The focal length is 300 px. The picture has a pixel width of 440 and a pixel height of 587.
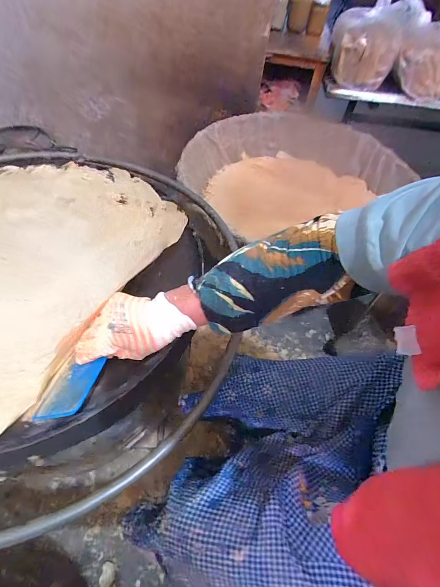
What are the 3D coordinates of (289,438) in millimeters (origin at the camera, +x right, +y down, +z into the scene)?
(120, 251, 502)

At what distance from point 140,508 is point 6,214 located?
2.053ft

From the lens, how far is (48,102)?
1.260 metres

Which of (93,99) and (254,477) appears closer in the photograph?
(254,477)

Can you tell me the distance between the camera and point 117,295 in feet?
1.243

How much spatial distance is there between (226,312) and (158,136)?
126.8cm

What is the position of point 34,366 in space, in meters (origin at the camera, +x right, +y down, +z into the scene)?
(-0.264, 0.105, 0.409)

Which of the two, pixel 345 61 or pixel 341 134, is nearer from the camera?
pixel 345 61

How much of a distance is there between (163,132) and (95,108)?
0.291 metres

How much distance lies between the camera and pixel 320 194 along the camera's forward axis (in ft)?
3.686

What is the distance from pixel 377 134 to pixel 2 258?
3.983 feet

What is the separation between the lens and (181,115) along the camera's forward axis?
1322 mm

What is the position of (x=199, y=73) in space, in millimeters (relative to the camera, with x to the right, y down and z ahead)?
(-82, -827, 1169)

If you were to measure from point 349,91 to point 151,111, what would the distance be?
0.781 meters

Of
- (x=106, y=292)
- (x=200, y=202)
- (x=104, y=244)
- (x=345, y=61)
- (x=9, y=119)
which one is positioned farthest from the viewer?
(x=9, y=119)

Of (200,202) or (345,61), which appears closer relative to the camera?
(200,202)

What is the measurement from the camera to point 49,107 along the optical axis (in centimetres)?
128.1

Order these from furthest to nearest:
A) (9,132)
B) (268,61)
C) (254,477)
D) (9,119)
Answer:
(9,119) → (9,132) → (268,61) → (254,477)

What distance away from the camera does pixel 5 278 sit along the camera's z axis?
1.639ft

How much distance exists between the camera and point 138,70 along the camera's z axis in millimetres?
1193

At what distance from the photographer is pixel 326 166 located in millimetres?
1199

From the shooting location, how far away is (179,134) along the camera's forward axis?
4.558 feet

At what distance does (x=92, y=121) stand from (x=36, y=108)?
0.238m
